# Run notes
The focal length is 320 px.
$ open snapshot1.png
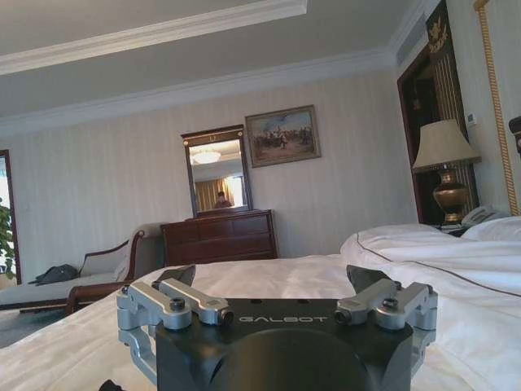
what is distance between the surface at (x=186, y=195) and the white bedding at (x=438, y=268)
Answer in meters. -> 3.19
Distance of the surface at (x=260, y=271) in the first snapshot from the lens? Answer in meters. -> 1.29
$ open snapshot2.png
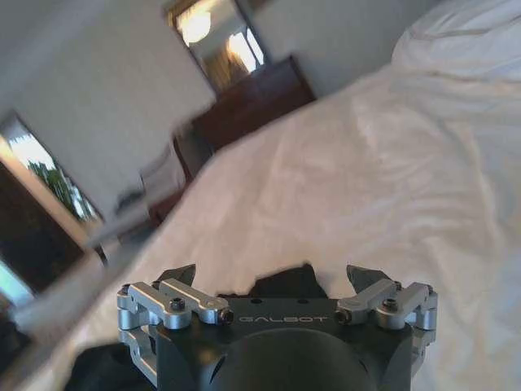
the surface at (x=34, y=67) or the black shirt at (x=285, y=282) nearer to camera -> black shirt at (x=285, y=282)
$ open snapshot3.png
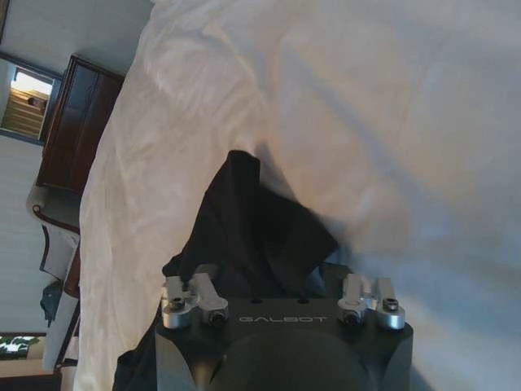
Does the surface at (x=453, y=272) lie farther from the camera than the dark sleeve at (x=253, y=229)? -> No
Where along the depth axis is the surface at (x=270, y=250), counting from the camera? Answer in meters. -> 0.26
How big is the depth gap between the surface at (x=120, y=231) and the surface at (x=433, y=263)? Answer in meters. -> 0.54
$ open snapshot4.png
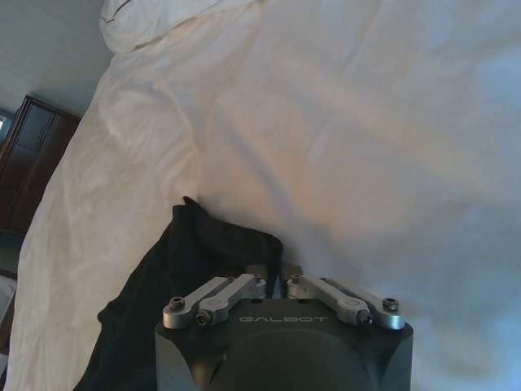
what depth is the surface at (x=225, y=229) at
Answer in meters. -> 0.28
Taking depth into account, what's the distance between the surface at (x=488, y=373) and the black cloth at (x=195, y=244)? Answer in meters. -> 0.22
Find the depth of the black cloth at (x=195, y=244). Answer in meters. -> 0.29
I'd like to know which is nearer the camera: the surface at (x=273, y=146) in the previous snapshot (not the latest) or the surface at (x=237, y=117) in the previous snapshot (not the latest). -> surface at (x=273, y=146) in the previous snapshot (not the latest)
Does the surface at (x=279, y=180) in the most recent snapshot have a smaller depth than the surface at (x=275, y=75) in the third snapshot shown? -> Yes
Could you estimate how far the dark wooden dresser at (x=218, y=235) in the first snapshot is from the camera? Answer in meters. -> 3.10
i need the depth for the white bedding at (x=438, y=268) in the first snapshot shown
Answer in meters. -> 0.64
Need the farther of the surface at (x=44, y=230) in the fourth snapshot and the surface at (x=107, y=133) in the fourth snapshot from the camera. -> surface at (x=44, y=230) in the fourth snapshot
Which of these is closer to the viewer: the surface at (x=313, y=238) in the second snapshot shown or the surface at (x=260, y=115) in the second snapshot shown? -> surface at (x=313, y=238) in the second snapshot shown
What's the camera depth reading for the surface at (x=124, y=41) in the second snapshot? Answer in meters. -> 3.25
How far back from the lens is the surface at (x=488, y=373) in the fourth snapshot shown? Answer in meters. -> 0.14
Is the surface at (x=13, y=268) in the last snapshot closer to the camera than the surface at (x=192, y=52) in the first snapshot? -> Yes
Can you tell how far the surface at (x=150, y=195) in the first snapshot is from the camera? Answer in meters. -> 3.66
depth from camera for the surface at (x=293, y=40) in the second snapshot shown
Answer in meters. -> 3.05
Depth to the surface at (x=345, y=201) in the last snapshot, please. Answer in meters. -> 0.21
